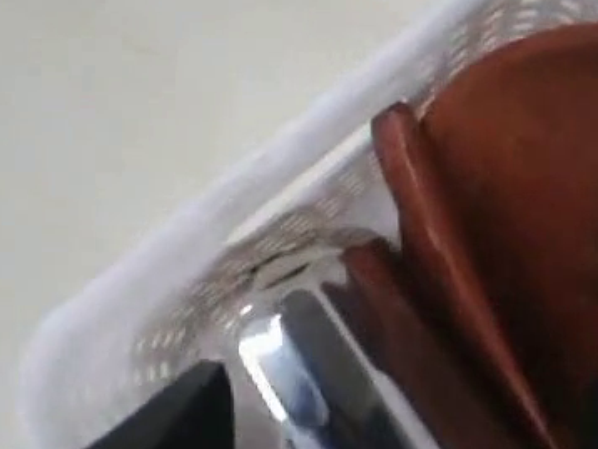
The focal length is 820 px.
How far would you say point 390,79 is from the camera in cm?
24.9

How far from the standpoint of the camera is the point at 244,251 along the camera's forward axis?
10.09 inches

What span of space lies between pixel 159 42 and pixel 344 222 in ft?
0.26

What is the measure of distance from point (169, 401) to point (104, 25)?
0.19 meters

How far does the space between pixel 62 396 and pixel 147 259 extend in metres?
0.05

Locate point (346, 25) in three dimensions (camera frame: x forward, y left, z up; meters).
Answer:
(0.253, -0.015, 0.061)

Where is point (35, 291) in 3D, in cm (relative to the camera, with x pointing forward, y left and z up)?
(26.4, 8.0, -2.0)

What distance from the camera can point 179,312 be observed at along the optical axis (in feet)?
0.85

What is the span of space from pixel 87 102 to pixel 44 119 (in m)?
0.01

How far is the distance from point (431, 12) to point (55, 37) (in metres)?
0.12

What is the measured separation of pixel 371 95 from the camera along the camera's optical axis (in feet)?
0.82

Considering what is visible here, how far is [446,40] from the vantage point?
0.812 ft

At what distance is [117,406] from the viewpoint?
0.26 m

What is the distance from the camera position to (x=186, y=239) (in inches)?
10.12

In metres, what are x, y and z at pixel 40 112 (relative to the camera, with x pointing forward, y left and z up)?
(0.267, 0.079, 0.035)

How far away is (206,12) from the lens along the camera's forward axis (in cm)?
26.0

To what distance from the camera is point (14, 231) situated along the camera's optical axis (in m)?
0.27

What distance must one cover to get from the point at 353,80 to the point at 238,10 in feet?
0.14
